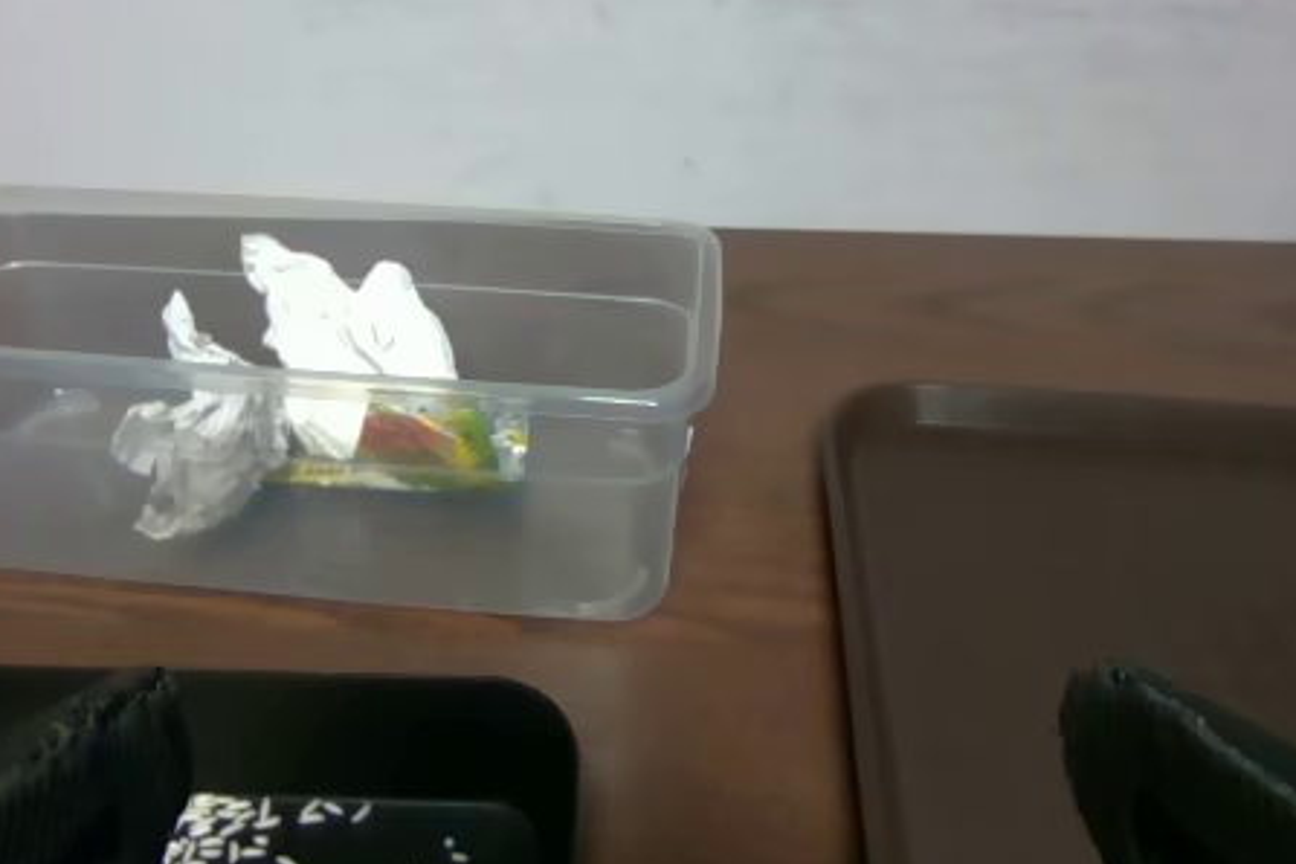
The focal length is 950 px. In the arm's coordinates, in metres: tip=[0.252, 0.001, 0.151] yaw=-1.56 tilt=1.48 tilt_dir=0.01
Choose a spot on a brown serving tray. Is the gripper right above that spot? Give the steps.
Brown serving tray: pixel (1288, 552)
Going straight down, the gripper lands: below the picture
Error right in the picture ≈ 0.263 m
Error up in the picture ≈ 0.209 m
Picture right, in the arm's axes = (cos(yaw), sin(yaw)) = (cos(-1.56), sin(-1.56)) = (0.011, -1.000)
Picture up, in the arm's axes = (-sin(yaw), cos(yaw)) = (1.000, 0.011)
Move = error right × picture right + error up × picture up = 0.263 × (0.011, -1.000) + 0.209 × (1.000, 0.011) = (0.212, -0.261) m
New position = tip + move = (0.252, 0.001) + (0.212, -0.261) = (0.464, -0.260) m
Length of the move = √(0.212² + (-0.261)²) = 0.336 m
Lined up (within 0.02 m)? 0.336 ≥ 0.02, so no
